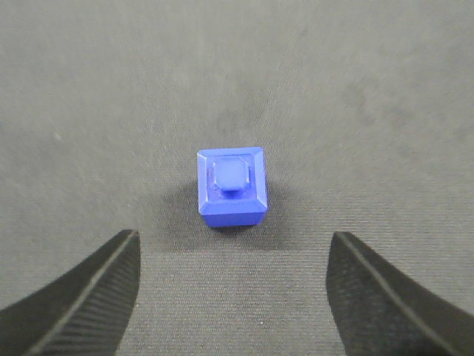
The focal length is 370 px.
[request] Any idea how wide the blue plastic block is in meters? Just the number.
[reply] 0.046
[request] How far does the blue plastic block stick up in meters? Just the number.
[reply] 0.086
